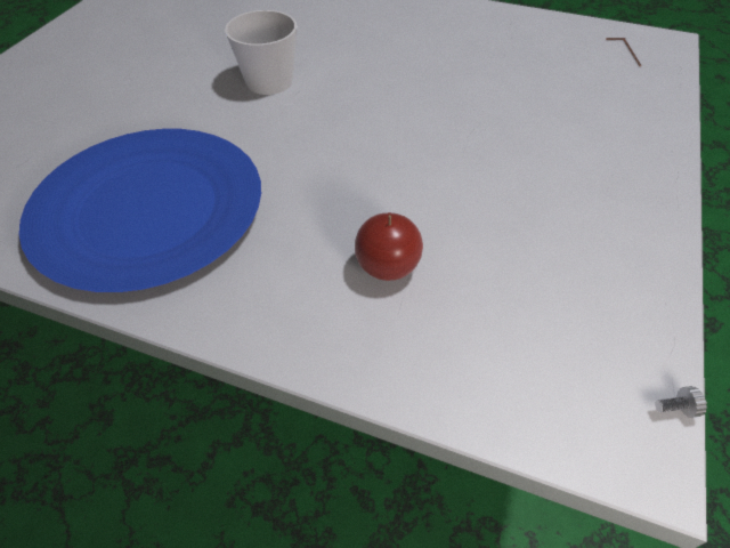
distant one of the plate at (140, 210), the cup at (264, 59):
The cup.
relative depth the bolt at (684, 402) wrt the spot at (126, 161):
-20.0 cm.
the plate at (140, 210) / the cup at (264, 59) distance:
24.8 cm.
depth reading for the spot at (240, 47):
66.8 cm.
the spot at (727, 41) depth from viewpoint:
203.7 cm.
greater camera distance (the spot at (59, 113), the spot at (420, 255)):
The spot at (59, 113).
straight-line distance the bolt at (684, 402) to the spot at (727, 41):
218.0 cm.
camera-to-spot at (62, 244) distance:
54.3 cm.
